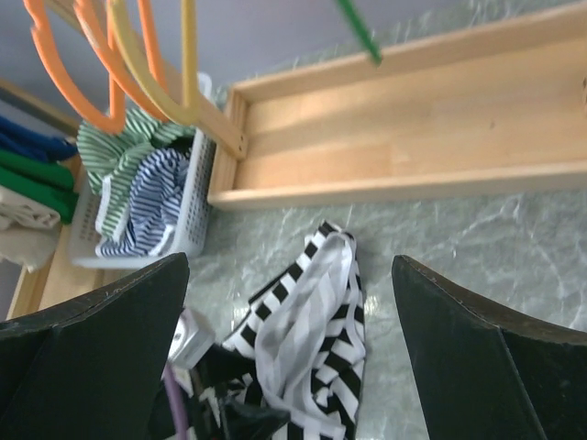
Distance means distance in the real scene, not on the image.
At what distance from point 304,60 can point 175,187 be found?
0.346 metres

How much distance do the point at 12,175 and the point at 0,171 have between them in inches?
0.57

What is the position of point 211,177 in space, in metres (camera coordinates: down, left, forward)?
(-0.073, 0.158, 0.640)

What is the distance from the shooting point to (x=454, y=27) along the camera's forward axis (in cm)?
57.8

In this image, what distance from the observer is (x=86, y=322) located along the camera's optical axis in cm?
8.1

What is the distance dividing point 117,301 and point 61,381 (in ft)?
0.081

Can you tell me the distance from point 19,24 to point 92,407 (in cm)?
80.7

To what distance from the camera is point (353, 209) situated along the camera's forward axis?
0.546 metres

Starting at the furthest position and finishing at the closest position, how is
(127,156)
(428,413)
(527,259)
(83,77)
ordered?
(83,77) > (127,156) > (527,259) > (428,413)

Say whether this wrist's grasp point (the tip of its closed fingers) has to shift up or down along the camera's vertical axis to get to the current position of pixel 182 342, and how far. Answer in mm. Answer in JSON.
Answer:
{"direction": "down", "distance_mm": 91}

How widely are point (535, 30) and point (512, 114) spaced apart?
0.116m

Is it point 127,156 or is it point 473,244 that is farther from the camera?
point 127,156

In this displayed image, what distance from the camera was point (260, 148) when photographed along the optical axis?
655 mm

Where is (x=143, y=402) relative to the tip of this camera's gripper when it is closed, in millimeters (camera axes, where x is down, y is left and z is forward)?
(38, 43, -39)

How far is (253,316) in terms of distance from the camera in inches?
20.49

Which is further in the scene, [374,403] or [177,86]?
[177,86]

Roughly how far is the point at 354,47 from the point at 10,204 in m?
0.610

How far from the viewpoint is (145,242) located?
0.562 m

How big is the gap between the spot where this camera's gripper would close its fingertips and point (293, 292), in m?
0.349

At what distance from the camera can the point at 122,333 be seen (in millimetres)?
97

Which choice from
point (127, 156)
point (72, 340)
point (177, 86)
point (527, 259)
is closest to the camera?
point (72, 340)

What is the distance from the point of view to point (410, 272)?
0.126 meters

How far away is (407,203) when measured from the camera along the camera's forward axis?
0.515 meters

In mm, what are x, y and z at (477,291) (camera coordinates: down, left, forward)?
(90, -218, 441)

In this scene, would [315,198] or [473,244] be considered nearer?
[473,244]

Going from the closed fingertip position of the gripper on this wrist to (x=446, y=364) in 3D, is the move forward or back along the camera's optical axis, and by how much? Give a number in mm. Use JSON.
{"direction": "back", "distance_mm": 54}

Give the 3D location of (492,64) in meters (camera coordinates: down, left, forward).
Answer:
(-0.226, -0.282, 0.523)
